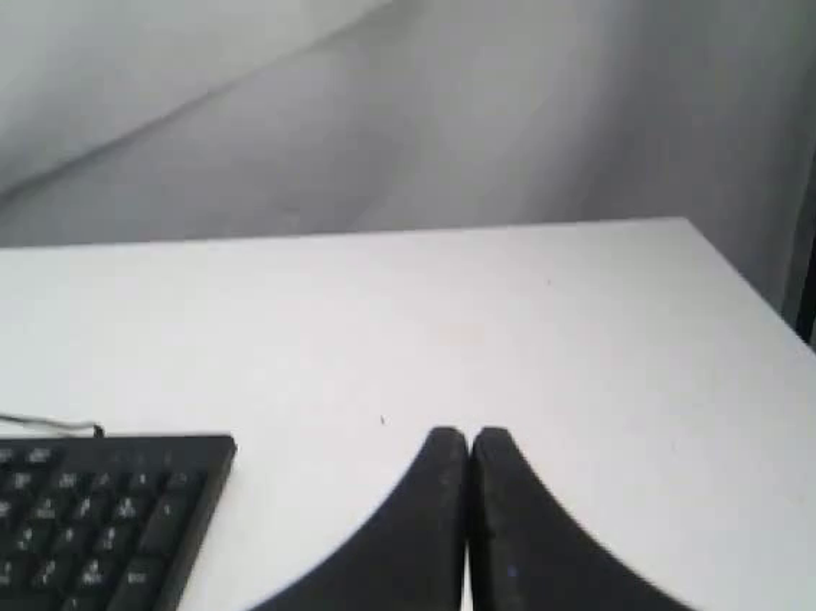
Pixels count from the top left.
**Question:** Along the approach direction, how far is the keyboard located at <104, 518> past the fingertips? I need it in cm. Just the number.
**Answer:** 19.4

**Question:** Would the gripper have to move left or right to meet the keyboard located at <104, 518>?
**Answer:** left

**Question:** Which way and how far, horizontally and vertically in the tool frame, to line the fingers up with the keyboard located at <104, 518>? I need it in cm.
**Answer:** left 17.3, down 14.0

